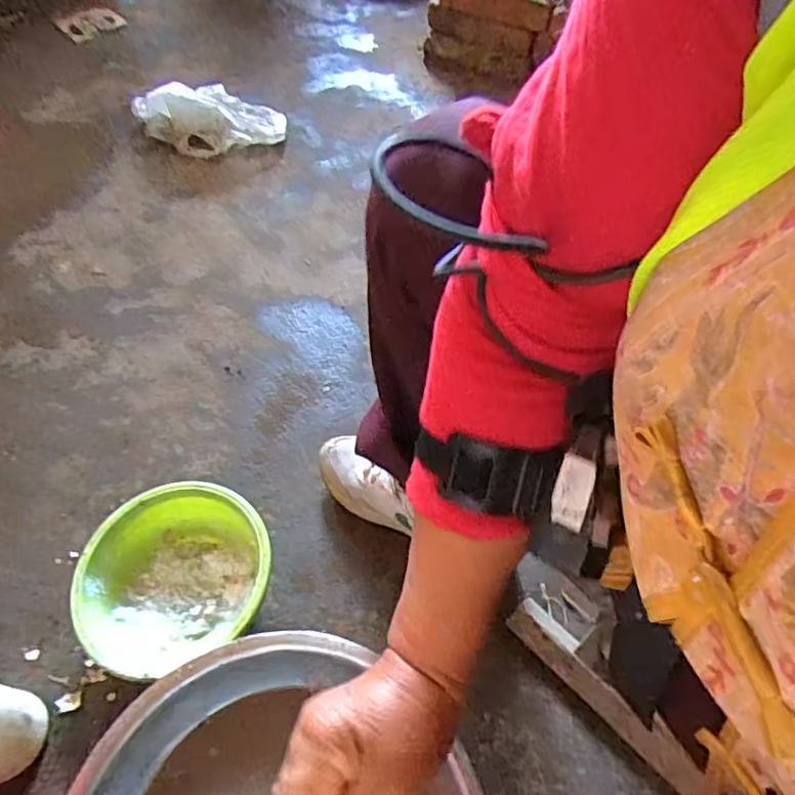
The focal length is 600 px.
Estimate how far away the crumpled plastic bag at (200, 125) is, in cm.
110.8
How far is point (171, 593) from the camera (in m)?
0.597
